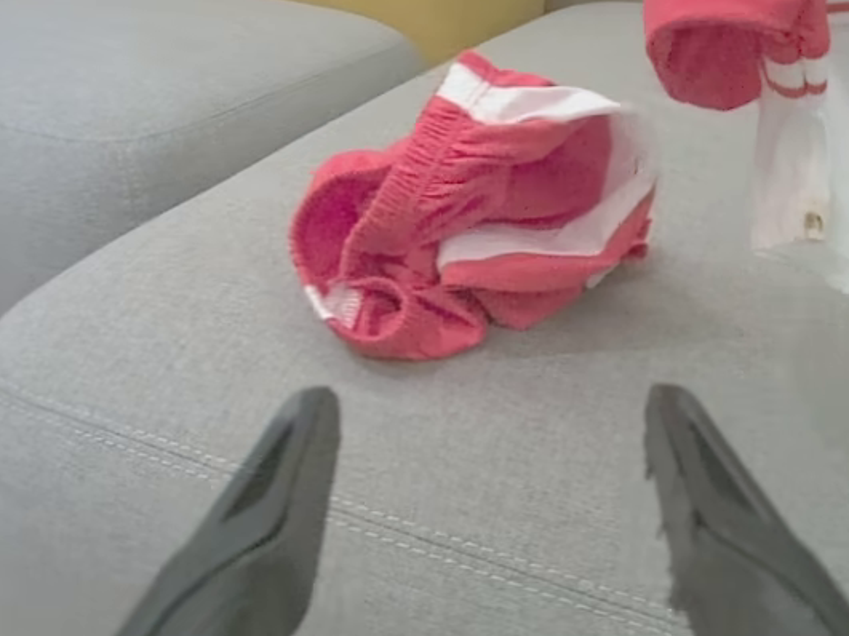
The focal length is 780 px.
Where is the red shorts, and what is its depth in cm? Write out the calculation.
Position in the image: (470, 221)
Endpoints: (332, 328), (617, 104)
Apparent span = √((617 - 332)² + (328 - 104)²) = 362 px
True span ≈ 16.2 cm
Depth = focal length × true span / apparent span = 780 × 16.2 / 362 = 34.9 cm
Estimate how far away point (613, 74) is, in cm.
77.7
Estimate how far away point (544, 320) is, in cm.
39.8
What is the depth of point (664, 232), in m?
0.481
